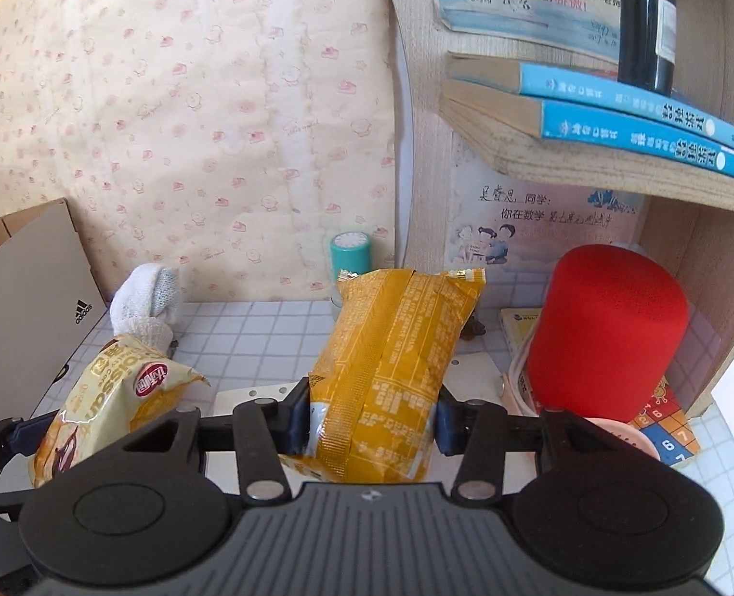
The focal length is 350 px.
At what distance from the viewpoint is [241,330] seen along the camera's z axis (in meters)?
0.251

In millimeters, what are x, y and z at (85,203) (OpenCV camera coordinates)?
(-231, -78, 221)

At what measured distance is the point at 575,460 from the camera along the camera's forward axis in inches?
2.35

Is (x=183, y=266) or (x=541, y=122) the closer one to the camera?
(x=541, y=122)

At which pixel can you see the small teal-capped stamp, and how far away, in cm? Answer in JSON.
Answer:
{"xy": [351, 253], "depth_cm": 22.0}

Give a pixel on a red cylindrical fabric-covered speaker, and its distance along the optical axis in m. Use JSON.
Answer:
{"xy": [608, 333], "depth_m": 0.118}

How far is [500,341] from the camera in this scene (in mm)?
223

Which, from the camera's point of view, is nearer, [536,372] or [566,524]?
[566,524]

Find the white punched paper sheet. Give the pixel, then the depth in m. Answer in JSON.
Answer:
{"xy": [473, 371], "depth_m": 0.206}

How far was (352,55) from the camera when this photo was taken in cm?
16.4

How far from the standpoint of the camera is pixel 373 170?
0.211 m

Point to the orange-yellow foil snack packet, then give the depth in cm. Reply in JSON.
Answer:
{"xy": [396, 351], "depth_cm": 11.6}

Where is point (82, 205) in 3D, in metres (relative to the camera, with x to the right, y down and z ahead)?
(-0.237, -0.077, 0.222)

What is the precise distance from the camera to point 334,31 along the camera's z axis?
15.5 cm

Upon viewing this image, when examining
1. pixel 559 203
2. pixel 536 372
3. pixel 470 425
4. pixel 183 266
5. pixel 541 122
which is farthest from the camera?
pixel 183 266

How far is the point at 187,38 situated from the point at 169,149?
0.250 ft

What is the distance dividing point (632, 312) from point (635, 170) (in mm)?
66

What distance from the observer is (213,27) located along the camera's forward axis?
15.1 centimetres

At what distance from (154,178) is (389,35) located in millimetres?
180

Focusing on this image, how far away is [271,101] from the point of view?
18.3cm

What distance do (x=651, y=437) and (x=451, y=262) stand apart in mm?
164
